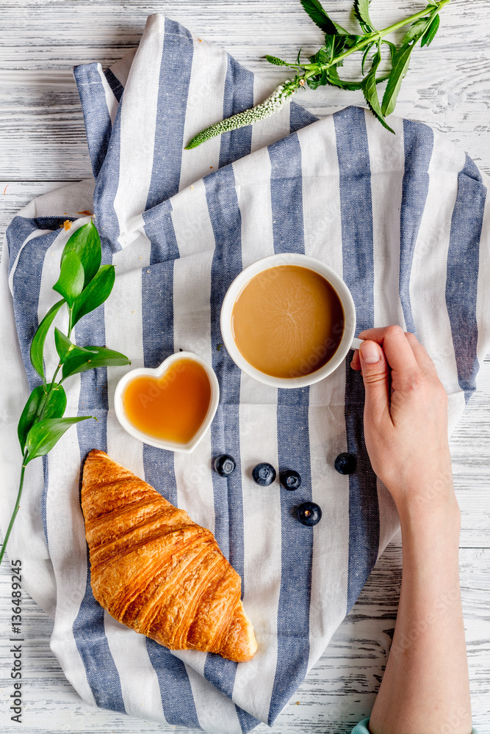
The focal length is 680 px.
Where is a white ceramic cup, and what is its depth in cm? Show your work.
Position in the image: (339, 291)
Edge pixels: (223, 300), (361, 340)
Apparent span = √((361 − 223)² + (340 − 300)²) = 144 px
Physical span ≈ 9.4 cm
Distance = focal length × physical span ÷ apparent span = 680 × 9.4 ÷ 144 = 44.4 cm
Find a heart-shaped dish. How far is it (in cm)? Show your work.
Position in the image: (161, 396)
Edge pixels: (117, 418), (217, 382)
Apparent span = √((217 − 117)² + (418 − 382)²) = 106 px
Physical span ≈ 7.4 cm
Distance = focal length × physical span ÷ apparent span = 680 × 7.4 ÷ 106 = 47.5 cm
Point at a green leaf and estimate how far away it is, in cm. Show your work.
Position in the image: (373, 91)
Edge pixels: (377, 47), (386, 129)
Apparent span = √((386 − 377)² + (129 − 47)²) = 82 px
Physical span ≈ 5.4 cm
Distance = focal length × physical span ÷ apparent span = 680 × 5.4 ÷ 82 = 44.8 cm
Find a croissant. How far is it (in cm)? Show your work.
Position in the image: (159, 567)
Edge pixels: (83, 471), (239, 662)
Apparent span = √((239 − 83)² + (662 − 471)²) = 247 px
Physical span ≈ 16.5 cm
Distance = focal length × physical span ÷ apparent span = 680 × 16.5 ÷ 247 = 45.4 cm
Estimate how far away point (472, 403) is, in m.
0.51
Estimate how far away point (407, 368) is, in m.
0.45
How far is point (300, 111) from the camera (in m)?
0.49
